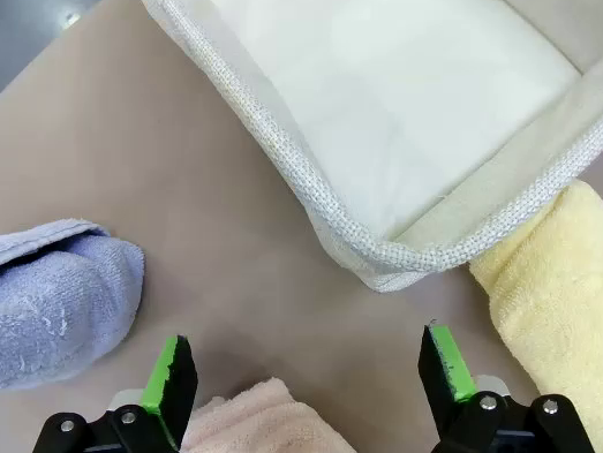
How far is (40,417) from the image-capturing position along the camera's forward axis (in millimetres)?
261

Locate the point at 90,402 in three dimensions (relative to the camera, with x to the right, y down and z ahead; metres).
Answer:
(-0.152, 0.128, 0.257)

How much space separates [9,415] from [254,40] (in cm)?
35.7

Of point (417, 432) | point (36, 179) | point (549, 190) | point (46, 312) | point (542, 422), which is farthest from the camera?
point (36, 179)

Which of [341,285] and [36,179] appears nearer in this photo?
[341,285]

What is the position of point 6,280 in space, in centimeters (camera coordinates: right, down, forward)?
(-13.4, 2.5, 15.6)

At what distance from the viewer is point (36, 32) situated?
1.403 meters

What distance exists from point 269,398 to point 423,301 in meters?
0.109

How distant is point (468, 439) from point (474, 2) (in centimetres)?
27.4

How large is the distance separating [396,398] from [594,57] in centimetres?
24.7

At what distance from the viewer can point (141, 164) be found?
0.269 meters

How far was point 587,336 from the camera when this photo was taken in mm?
158

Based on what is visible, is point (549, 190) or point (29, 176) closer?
point (549, 190)

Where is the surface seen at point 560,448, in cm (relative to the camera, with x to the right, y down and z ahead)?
(5.9, 5.0, 7.2)

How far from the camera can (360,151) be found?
244mm

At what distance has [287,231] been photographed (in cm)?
25.1

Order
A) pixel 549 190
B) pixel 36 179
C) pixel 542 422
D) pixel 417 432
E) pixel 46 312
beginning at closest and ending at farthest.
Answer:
pixel 542 422, pixel 549 190, pixel 46 312, pixel 417 432, pixel 36 179

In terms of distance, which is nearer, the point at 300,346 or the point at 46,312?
the point at 46,312

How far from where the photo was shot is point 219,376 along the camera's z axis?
0.809 feet

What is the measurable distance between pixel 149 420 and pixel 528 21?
30.9 centimetres

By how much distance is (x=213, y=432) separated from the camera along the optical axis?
9.35 inches

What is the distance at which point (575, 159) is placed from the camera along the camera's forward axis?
107 millimetres

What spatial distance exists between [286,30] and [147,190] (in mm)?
143
